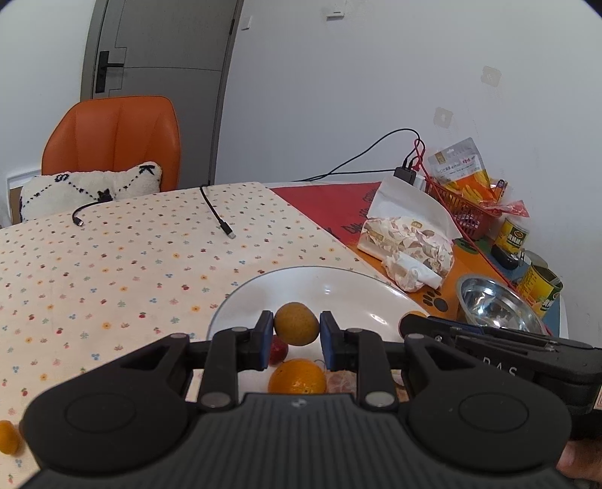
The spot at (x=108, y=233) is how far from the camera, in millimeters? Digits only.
315

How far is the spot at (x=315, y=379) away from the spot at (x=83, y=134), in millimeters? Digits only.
912

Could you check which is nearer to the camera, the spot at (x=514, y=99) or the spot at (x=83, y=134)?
spot at (x=514, y=99)

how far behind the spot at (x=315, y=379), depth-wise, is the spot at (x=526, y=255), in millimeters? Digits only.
199

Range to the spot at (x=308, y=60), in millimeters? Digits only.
966

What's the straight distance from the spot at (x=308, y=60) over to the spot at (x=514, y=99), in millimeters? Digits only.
815

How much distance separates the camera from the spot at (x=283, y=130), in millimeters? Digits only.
1176

